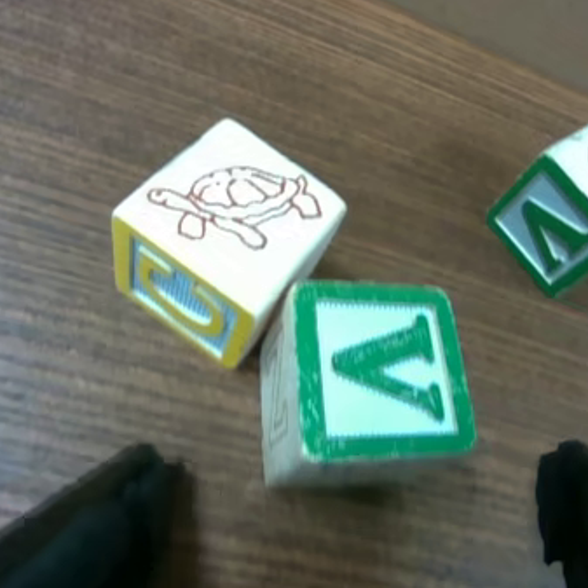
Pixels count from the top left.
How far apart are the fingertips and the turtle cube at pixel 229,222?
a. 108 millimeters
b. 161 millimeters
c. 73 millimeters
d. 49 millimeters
d.
